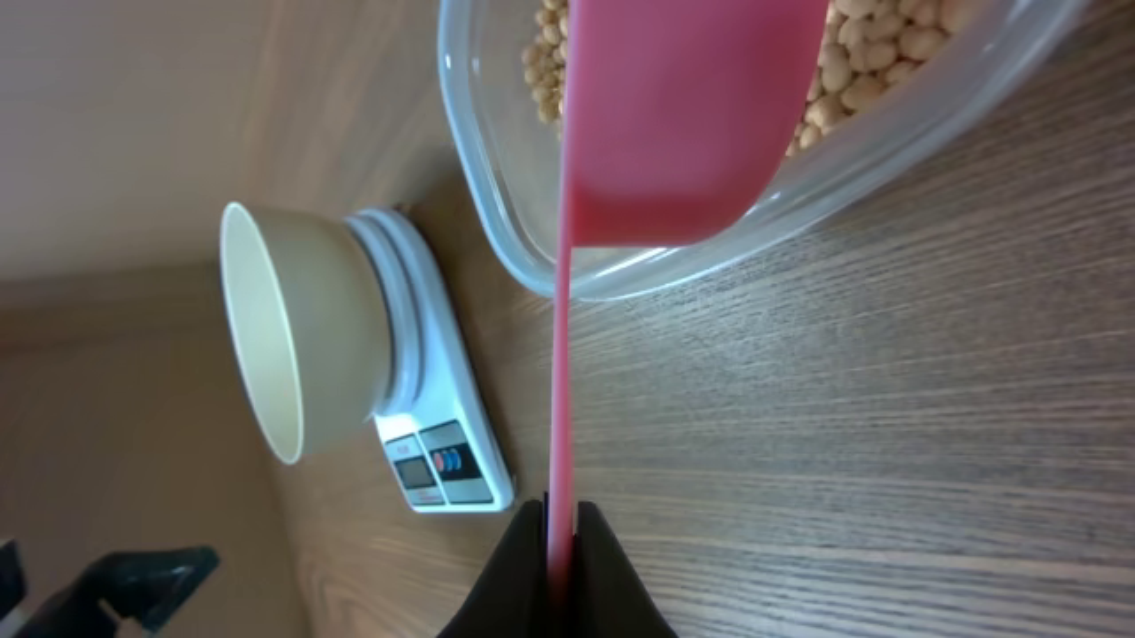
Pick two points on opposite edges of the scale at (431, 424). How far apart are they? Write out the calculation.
True size ≈ 20.8 cm
Edge pixels: (359, 212), (462, 510)
Size in the image = √((462 − 359)² + (510 − 212)²) = 315 px
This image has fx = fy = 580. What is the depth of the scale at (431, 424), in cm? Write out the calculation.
Distance from the camera = focal length × true size ÷ size in the image = 580 × 20.8 ÷ 315 = 38.3 cm
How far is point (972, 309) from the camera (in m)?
0.150
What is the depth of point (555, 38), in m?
0.190
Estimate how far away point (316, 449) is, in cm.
34.2
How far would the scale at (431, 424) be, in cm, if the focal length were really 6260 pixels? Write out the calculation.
Distance from the camera = focal length × true size ÷ size in the image = 6260 × 20.8 ÷ 315 = 413.4 cm
